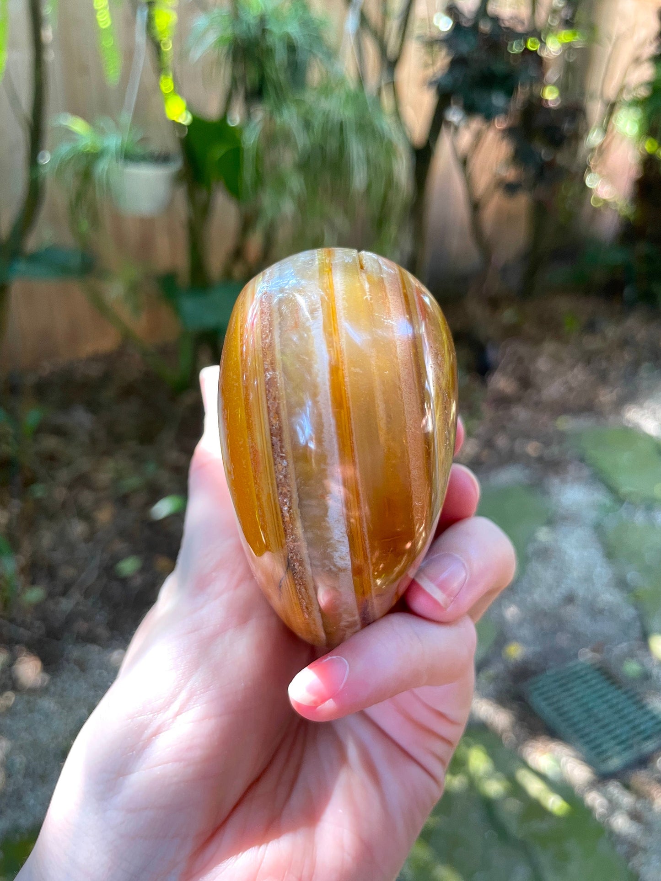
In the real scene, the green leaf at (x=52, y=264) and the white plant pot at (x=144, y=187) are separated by 1 foot, point to point.
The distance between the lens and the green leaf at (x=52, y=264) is 6 feet.
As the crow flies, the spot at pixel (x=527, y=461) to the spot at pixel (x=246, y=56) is 4 feet.
